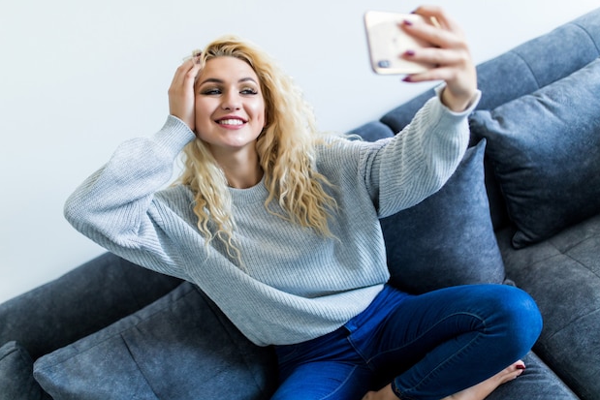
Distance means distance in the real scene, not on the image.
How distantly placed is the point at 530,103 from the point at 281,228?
2.93 feet

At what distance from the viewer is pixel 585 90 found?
1355 mm

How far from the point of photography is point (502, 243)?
1.48 m

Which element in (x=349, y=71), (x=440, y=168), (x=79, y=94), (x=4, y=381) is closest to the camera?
(x=440, y=168)

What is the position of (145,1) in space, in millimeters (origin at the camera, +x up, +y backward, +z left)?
(575, -1281, 446)

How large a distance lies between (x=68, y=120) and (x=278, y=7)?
73 centimetres

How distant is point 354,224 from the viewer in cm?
113

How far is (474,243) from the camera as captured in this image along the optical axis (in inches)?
50.2

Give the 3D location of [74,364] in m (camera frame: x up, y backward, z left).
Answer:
(-0.41, -1.10, 0.56)

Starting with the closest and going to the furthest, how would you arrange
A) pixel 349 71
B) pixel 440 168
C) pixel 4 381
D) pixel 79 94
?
1. pixel 440 168
2. pixel 4 381
3. pixel 79 94
4. pixel 349 71

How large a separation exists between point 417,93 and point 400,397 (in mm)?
1051

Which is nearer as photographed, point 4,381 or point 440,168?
point 440,168

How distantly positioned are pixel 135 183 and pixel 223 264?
0.96 feet

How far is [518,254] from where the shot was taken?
4.67 ft

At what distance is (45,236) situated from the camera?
1.39 meters

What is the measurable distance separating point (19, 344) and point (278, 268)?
0.74 metres

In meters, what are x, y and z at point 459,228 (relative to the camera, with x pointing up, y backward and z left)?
(-0.08, -1.27, -0.46)

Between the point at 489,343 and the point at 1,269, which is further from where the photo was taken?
the point at 1,269

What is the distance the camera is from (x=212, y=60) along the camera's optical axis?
1105 millimetres

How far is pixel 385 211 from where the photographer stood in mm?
1083

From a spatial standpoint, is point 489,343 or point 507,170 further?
point 507,170

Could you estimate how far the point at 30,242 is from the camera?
1.38 meters

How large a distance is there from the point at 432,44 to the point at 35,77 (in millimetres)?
1092
